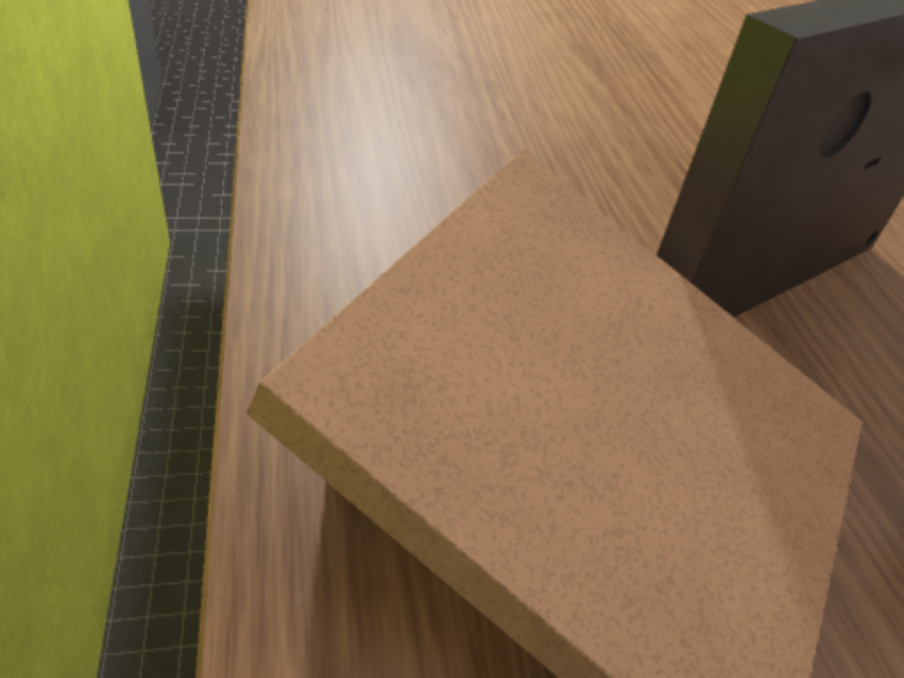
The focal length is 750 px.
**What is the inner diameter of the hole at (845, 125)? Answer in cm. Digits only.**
3.1

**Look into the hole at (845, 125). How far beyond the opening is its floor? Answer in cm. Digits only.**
0.3

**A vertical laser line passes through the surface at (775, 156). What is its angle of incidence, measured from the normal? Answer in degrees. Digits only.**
90

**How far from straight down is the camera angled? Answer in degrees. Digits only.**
47

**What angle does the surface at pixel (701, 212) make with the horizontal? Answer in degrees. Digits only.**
90

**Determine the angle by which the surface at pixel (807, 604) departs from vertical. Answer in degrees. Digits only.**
70

